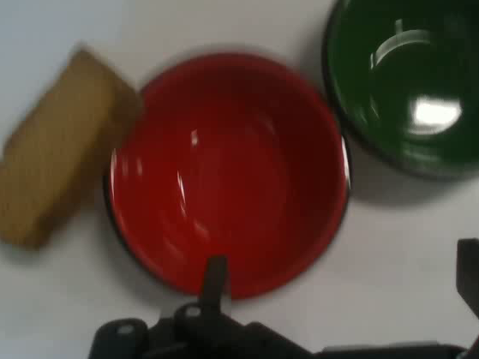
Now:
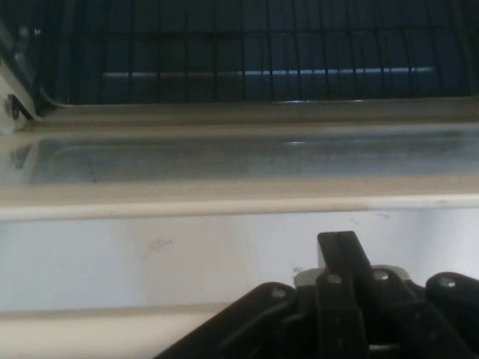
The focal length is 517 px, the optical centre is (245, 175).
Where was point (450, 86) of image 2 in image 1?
out of view
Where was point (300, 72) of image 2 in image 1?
out of view
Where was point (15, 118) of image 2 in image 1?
out of view
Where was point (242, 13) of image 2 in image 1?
out of view
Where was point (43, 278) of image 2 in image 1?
out of view
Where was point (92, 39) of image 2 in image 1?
out of view
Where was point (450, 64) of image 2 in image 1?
out of view
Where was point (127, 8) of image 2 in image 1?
out of view
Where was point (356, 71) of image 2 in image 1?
out of view
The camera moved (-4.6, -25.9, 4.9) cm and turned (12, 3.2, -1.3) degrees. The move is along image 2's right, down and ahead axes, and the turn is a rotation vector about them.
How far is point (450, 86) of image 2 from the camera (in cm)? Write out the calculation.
In image 1: out of view, so can't triangulate
Depth by eye ≈ 46.6 cm
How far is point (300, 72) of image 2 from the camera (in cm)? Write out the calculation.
In image 1: out of view, so can't triangulate
Depth by eye ≈ 46.7 cm
